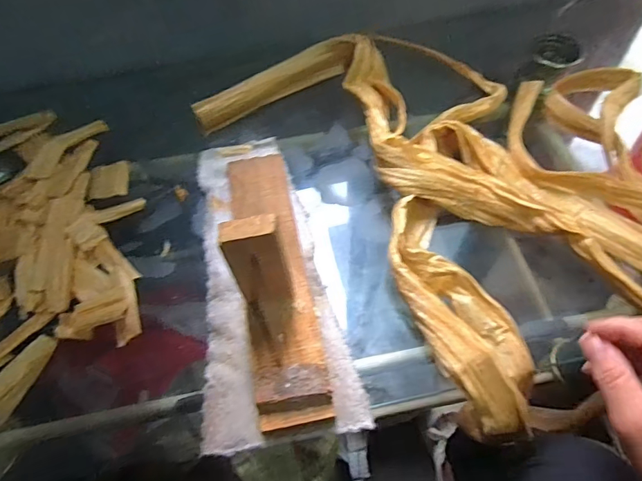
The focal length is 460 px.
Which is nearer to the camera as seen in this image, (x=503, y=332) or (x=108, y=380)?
(x=503, y=332)

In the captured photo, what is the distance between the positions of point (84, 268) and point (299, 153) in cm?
25.6

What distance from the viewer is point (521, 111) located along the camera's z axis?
529 millimetres

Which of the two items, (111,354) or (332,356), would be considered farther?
(111,354)

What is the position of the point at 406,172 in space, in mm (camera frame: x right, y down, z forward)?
(84, -67, 458)

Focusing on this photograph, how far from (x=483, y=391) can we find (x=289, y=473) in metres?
0.365

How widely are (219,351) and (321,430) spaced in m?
0.108

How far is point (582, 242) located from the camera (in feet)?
1.336

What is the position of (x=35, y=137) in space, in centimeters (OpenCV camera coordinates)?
(-34.4, -12.5, 56.0)

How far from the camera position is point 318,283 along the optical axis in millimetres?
437

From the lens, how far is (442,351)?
382 millimetres

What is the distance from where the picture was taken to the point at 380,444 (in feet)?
2.539

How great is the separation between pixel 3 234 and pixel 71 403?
263 millimetres

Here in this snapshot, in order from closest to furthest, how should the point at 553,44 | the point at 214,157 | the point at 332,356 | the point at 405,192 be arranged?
1. the point at 332,356
2. the point at 405,192
3. the point at 214,157
4. the point at 553,44

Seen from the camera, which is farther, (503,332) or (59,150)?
(59,150)

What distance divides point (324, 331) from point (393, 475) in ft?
1.583

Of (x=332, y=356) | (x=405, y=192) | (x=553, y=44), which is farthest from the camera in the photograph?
(x=553, y=44)

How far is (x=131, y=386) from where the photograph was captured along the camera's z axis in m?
0.667

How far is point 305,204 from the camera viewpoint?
49.2 cm

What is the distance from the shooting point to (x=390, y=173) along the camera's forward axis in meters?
0.458

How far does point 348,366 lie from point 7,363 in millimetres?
294

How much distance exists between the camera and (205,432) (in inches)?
14.62

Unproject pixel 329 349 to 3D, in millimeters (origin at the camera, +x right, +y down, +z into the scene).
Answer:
(7, 93, 398)
